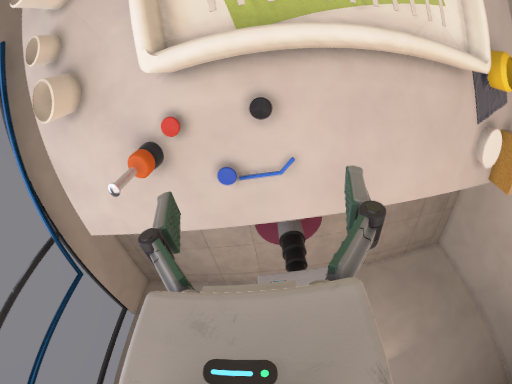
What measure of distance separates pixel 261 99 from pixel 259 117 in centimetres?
4.5

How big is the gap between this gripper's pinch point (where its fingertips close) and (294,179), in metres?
0.45

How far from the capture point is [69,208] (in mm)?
1292

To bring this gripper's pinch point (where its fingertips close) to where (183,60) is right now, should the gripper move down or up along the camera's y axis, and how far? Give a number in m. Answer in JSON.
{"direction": "up", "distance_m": 0.253}

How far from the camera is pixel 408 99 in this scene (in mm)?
442

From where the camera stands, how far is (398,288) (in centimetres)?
165.6

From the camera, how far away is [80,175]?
1.921ft

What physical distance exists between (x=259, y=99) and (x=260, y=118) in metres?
0.05

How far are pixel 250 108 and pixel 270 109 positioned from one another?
0.05 m

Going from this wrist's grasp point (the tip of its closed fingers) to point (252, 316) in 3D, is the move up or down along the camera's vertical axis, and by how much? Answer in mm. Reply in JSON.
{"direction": "down", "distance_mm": 36}

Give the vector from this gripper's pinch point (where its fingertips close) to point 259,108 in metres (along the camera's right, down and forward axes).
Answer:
(0.007, -0.199, 0.303)

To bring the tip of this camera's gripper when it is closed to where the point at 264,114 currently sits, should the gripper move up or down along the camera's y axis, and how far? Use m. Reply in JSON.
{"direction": "up", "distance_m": 0.187}

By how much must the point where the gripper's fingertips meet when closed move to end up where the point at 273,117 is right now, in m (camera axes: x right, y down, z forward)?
(0.043, -0.190, 0.340)

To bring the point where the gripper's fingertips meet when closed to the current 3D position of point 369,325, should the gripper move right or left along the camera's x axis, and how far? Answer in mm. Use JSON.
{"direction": "right", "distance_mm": 29}

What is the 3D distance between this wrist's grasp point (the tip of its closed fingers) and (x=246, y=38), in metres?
0.31

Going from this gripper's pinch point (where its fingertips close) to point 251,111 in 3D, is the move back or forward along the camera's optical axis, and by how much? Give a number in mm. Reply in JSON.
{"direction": "forward", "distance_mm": 307}

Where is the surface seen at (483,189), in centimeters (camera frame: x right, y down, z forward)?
(233.3, -2.6, 114.6)

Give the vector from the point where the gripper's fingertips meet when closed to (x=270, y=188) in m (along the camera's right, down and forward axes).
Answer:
(0.042, -0.010, 0.452)

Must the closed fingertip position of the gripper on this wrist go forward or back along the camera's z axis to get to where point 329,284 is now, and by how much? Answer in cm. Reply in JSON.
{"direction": "back", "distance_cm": 10.3}

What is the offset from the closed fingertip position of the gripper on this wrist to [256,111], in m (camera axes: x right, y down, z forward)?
(0.000, -0.193, 0.307)
